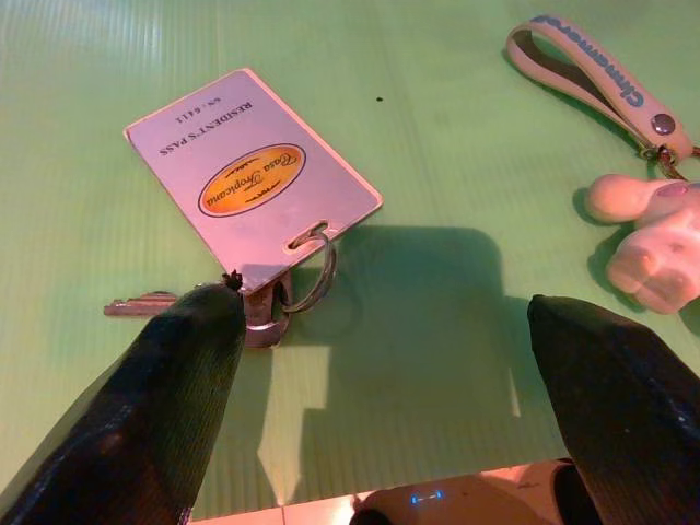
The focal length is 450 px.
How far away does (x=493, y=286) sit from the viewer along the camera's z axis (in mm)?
123

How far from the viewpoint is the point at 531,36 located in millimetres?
156

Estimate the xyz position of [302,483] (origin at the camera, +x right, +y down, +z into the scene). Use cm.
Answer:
(-1.2, 5.4, 10.7)

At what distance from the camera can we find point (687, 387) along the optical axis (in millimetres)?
62

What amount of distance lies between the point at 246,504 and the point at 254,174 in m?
0.092

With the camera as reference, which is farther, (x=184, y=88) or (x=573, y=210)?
(x=184, y=88)

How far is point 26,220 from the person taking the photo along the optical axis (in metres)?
0.137

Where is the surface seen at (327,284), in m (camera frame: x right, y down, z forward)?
(-0.007, 0.006, 0.124)

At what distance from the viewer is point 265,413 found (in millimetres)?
112

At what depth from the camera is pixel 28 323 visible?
0.123 metres

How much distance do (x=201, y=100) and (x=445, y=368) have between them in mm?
120

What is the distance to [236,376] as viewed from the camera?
0.116 meters

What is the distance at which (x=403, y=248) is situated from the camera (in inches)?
5.06

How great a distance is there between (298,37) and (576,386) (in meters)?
0.150

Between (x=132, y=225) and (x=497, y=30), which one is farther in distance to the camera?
(x=497, y=30)

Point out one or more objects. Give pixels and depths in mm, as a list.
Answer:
- key [143,307]: 121 mm

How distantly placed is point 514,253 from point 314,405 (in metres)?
0.070
